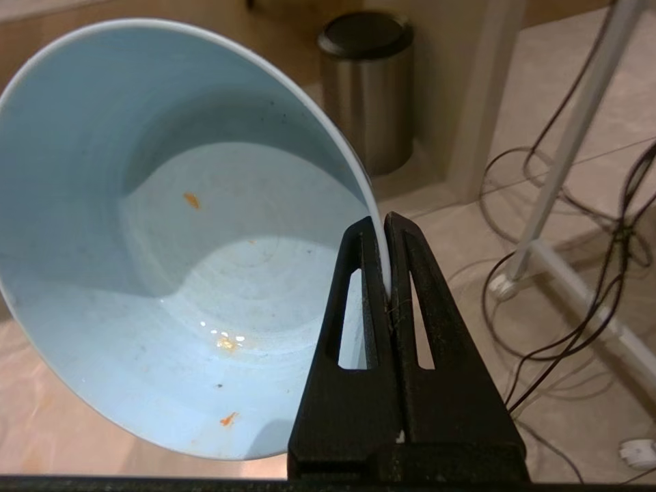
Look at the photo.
What's the camera's distance to point <178, 255>?
a) 32.4 centimeters b) 17.1 centimeters
=> b
Is point <547, 459> more distant from the camera than 200 centimeters?
a) No b) Yes
=> a
Estimate the real-world distance between point <547, 459> and point <110, 285>.
a) 152.4 centimeters b) 217.7 centimeters c) 74.7 centimeters d) 106.7 centimeters
=> c
Of point <110, 285> and point <402, 171>, which lies nearer to the camera?
a) point <110, 285> b) point <402, 171>
=> a
Depth reading at point <167, 291>?
a) 58.0 centimeters b) 9.6 centimeters c) 17.4 centimeters d) 31.8 centimeters
=> c
